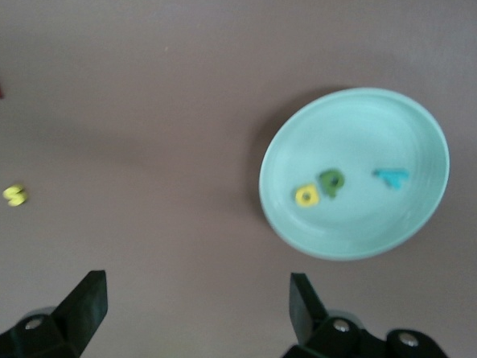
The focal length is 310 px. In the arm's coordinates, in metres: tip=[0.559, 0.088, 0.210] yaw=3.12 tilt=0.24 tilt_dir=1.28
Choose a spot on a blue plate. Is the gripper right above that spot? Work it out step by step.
Blue plate: at (359, 133)
Where the gripper would land: (222, 154)
Offset right in the picture ~ 0.150 m
Offset up in the picture ~ 0.029 m
Picture right, in the arm's axes = (cos(yaw), sin(yaw)) = (cos(3.12), sin(3.12)) = (-1.000, 0.022)
Picture up, in the arm's axes = (-sin(yaw), cos(yaw)) = (-0.022, -1.000)
Move = offset right * picture right + offset up * picture up = 0.150 * (-1.000, 0.022) + 0.029 * (-0.022, -1.000) = (-0.151, -0.026) m
Goal = tip + move = (0.559, 0.088) + (-0.151, -0.026) = (0.408, 0.062) m
Length of the move = sqrt((-0.151)**2 + (-0.026)**2) = 0.153 m
Lined up (within 0.02 m)? 0.153 >= 0.02, so no
